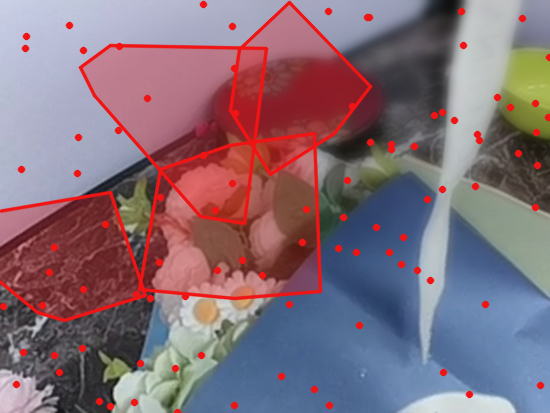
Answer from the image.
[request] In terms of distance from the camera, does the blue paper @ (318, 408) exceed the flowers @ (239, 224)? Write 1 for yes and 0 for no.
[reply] 0
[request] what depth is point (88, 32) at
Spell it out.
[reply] Four hundred sixty-five millimetres
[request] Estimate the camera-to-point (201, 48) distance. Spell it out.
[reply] Five hundred fifty-five millimetres
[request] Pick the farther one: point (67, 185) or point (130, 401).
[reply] Point (67, 185)
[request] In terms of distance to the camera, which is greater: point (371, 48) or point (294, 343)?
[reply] Point (371, 48)
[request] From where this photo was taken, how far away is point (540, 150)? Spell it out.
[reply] Five hundred nine millimetres
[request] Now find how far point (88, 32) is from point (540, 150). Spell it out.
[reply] Four hundred four millimetres
